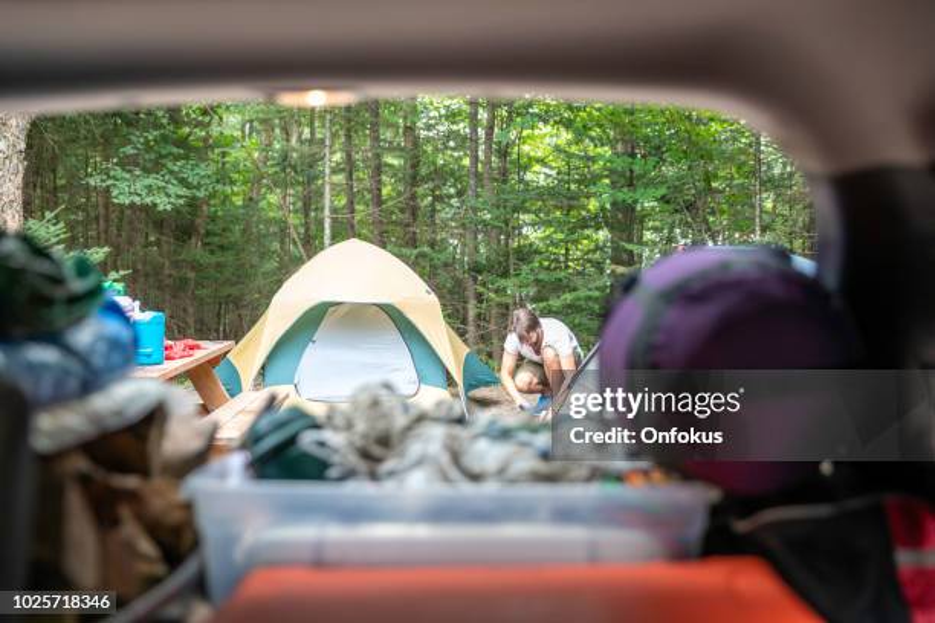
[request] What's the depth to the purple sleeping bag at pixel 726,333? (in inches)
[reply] 61.8 inches.
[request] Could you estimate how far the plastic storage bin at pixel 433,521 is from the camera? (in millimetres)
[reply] 1523 millimetres.
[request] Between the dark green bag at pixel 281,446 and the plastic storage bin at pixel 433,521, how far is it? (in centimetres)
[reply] 24.0 centimetres.
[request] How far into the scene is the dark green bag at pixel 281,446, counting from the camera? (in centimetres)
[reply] 161.2 centimetres.
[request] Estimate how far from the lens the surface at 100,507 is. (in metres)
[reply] 1.501 metres.
